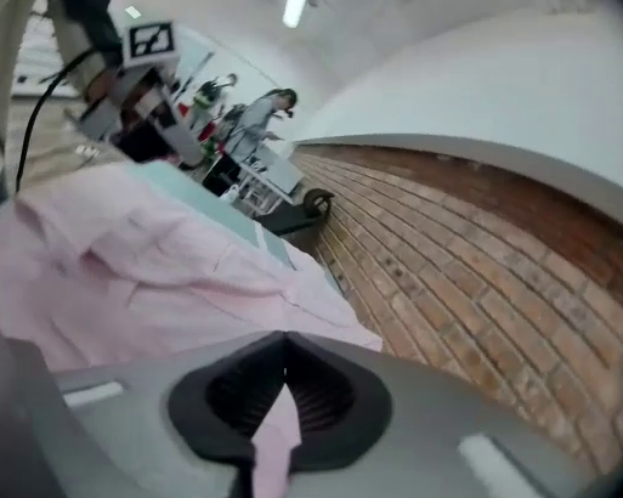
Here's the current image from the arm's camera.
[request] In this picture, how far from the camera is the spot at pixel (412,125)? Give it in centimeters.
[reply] Approx. 67.1 cm.
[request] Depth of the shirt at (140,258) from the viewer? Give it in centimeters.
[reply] Approx. 19.9 cm.
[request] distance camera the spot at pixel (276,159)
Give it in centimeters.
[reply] Approx. 157.3 cm.
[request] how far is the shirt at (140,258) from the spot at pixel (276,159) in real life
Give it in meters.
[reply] Approx. 1.617 m.
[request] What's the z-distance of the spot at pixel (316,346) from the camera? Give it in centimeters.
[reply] Approx. 8.8 cm.
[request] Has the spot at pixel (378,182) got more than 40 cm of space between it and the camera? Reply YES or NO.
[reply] YES.
